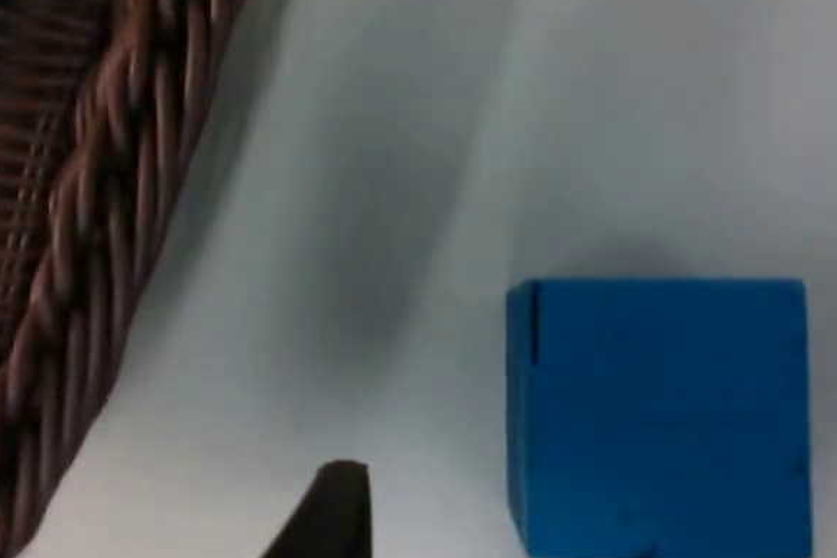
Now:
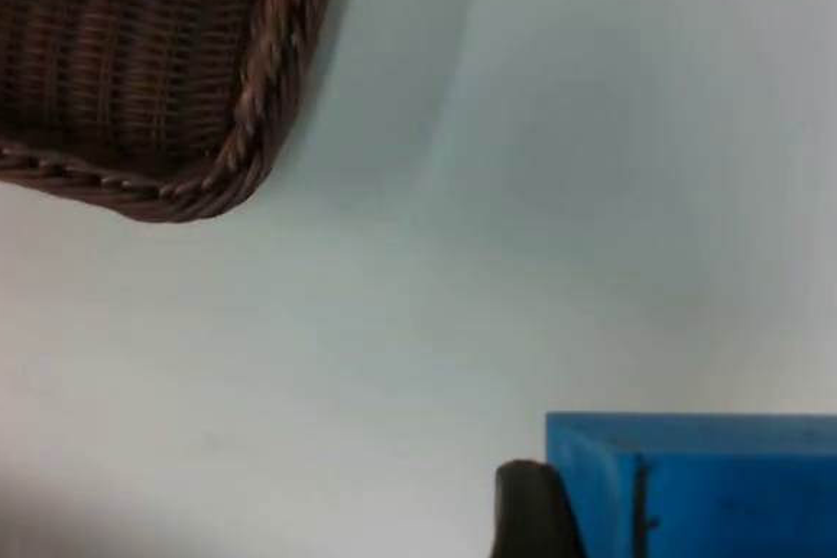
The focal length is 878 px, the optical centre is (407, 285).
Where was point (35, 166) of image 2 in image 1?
out of view
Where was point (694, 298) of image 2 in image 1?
out of view
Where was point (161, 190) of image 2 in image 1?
out of view
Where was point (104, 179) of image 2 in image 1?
out of view
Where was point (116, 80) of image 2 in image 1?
out of view
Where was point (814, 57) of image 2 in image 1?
out of view
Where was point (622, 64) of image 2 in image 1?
[715, 232]
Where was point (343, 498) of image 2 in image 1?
out of view
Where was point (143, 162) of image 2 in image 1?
out of view
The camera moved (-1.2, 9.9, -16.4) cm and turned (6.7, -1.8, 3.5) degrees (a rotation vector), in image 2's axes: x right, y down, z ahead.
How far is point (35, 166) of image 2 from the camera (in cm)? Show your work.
In image 1: out of view, so can't triangulate
Estimated depth ≈ 31.0 cm
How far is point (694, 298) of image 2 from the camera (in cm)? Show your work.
In image 1: out of view, so can't triangulate
Estimated depth ≈ 35.0 cm
